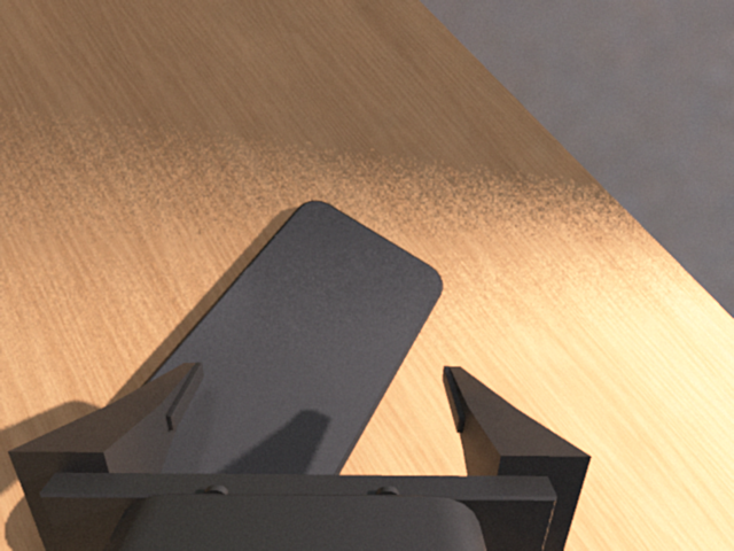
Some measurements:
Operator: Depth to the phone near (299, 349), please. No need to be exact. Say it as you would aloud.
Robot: Seventeen centimetres
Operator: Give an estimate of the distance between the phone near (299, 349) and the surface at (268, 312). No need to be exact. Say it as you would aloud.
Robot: Two centimetres
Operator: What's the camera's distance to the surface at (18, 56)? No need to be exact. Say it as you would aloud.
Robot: Twenty-two centimetres
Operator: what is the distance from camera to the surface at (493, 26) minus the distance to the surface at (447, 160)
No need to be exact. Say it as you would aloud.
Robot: Thirty-seven centimetres
